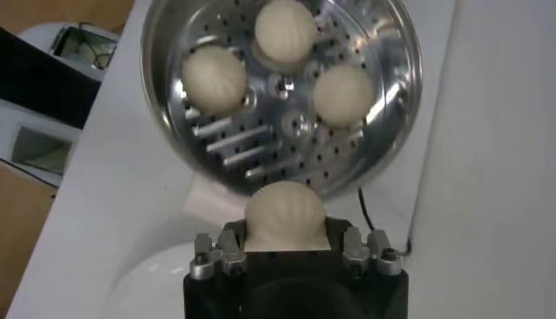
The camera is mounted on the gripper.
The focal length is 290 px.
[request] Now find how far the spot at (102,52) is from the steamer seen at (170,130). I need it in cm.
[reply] Roughly 105.7 centimetres.
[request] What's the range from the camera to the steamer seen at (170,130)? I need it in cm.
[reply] Roughly 27.6 centimetres.
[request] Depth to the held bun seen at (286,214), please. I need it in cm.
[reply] Roughly 23.1 centimetres.
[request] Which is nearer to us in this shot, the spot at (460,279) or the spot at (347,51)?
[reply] The spot at (347,51).
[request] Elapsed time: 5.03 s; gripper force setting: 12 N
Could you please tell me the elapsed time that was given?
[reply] The elapsed time given is 5.03 s.
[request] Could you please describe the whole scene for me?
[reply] A gripper is positioned over a white work surface, close to a round, shiny metal steamer with pale buns in it. Another pale bun is between the gripper's jaws. Some dark and white equipment and a brown floor can be seen at the left.
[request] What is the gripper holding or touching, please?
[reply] A pale, rounded bun
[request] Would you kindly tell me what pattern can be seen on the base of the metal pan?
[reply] The base is perforated with many small holes, along with some longer slot-like marks.
